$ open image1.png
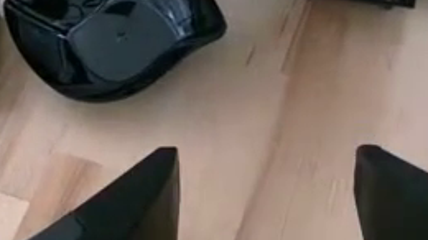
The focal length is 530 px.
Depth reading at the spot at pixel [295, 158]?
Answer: 230 millimetres
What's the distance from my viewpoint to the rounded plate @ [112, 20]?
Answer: 261 millimetres
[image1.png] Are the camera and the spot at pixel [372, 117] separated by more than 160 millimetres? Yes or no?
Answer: yes
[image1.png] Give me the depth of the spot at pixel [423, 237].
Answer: 78 millimetres
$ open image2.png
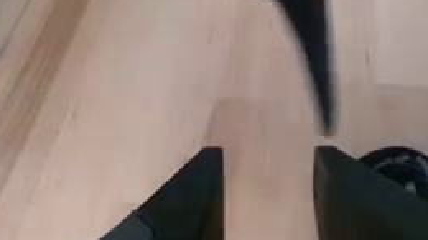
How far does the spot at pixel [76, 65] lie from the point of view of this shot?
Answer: 356 millimetres
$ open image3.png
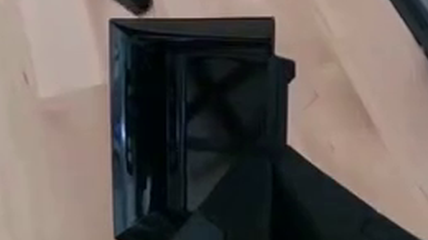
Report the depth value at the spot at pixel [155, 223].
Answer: 142 millimetres
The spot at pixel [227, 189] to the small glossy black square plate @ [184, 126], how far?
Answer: 59 millimetres
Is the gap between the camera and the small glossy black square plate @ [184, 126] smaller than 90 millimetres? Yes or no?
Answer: no
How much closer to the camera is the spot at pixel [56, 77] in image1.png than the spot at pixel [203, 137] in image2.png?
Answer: 68 millimetres
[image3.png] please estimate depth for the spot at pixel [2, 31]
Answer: 343 millimetres
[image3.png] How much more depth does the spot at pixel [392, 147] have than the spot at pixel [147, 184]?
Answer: 172 millimetres
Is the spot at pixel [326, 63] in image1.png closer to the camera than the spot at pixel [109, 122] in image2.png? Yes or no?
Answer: yes
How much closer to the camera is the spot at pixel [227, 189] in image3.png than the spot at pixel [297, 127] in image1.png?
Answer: 151 millimetres
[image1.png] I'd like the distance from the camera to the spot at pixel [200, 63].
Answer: 256 millimetres
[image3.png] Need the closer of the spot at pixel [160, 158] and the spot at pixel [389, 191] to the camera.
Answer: the spot at pixel [160, 158]
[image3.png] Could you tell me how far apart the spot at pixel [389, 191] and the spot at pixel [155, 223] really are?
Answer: 196 millimetres
